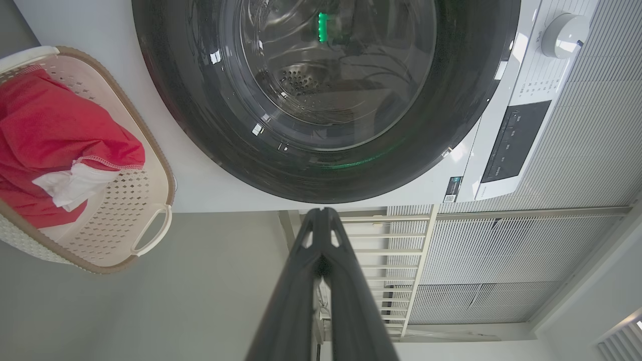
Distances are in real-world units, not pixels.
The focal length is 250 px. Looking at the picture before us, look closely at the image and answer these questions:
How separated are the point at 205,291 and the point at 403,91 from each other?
837mm

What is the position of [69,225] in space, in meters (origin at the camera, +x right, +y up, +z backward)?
(-0.413, -0.082, -0.382)

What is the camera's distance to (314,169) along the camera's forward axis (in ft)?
1.392

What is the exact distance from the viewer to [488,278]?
197.4cm

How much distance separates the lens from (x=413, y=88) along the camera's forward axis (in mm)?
358

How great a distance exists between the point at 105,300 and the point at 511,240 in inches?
86.33

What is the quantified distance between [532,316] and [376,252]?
74.36 inches

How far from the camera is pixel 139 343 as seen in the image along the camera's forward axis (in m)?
0.523

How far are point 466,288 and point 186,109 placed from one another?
2495mm

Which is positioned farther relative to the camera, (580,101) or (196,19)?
(580,101)

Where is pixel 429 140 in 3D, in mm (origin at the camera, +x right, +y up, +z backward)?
(167, 54, -376)

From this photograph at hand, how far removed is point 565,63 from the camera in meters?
0.346

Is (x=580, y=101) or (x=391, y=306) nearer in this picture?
(x=580, y=101)

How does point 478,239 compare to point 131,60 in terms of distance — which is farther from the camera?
point 478,239

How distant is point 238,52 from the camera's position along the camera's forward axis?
379 mm

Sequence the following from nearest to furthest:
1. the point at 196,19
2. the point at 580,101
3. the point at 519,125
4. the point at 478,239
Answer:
the point at 196,19 < the point at 519,125 < the point at 580,101 < the point at 478,239

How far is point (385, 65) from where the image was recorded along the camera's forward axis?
0.364 meters

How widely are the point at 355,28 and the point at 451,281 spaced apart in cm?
225.9

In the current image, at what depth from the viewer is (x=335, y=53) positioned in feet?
1.238

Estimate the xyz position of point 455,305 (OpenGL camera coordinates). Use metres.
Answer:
(1.259, -1.218, -2.246)

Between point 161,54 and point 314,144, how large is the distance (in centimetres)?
25.5

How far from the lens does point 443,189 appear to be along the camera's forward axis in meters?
0.475

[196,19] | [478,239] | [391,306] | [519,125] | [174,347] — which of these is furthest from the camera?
[391,306]
